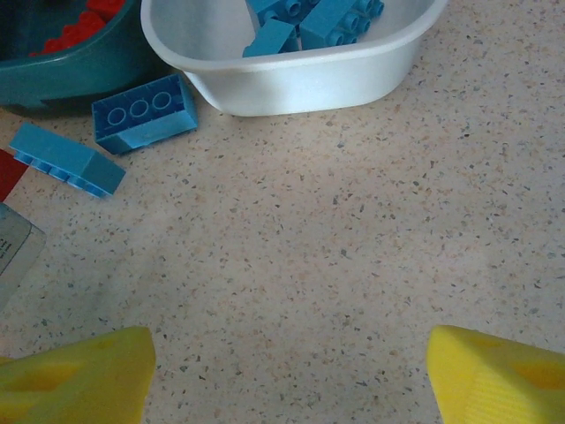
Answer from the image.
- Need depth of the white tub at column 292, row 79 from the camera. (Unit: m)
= 0.182
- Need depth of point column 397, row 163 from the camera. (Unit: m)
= 0.207
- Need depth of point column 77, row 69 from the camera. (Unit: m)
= 0.200
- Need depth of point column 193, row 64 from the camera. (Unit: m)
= 0.171
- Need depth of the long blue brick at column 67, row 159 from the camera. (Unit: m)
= 0.209
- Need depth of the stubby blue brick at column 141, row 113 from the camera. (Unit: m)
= 0.230
